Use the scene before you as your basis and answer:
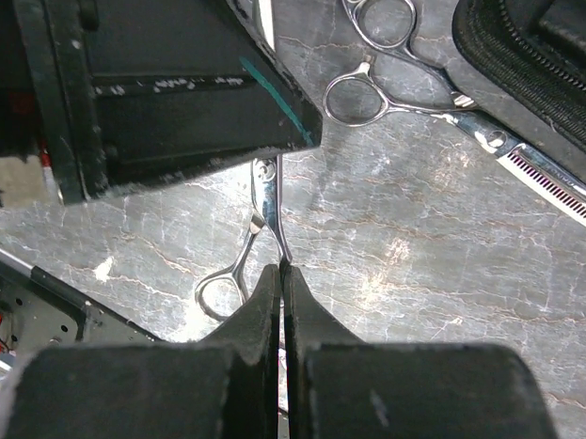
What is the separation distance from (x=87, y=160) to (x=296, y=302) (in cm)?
6.3

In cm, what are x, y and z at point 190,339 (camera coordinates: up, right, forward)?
(-8.3, -7.1, 25.1)

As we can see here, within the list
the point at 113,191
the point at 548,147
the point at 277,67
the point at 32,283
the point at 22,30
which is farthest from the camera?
the point at 32,283

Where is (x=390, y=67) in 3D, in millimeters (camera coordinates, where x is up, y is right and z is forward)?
(67, 43, 163)

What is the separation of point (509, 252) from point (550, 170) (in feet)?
0.14

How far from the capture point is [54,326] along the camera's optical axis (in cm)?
26.6

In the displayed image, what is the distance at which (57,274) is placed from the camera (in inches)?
10.30

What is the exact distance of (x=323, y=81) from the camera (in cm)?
17.2

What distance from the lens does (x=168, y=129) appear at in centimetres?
9.5

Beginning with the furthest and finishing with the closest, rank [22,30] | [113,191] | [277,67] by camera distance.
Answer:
[277,67] → [113,191] → [22,30]

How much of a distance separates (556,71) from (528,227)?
0.249ft

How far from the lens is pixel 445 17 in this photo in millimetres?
152

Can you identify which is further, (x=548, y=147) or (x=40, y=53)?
(x=548, y=147)

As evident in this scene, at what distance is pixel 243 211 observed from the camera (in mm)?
206

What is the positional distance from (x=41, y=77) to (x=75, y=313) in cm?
24.4

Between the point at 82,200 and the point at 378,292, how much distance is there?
161 mm

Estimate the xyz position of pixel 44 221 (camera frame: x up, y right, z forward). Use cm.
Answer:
(-0.1, -16.9, 24.6)

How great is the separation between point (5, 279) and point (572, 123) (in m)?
0.34

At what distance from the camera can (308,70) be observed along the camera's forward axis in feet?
0.56

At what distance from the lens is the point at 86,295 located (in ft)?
0.86

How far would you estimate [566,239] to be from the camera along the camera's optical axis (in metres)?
0.17

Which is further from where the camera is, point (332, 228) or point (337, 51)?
point (332, 228)

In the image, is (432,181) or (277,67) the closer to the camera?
(277,67)
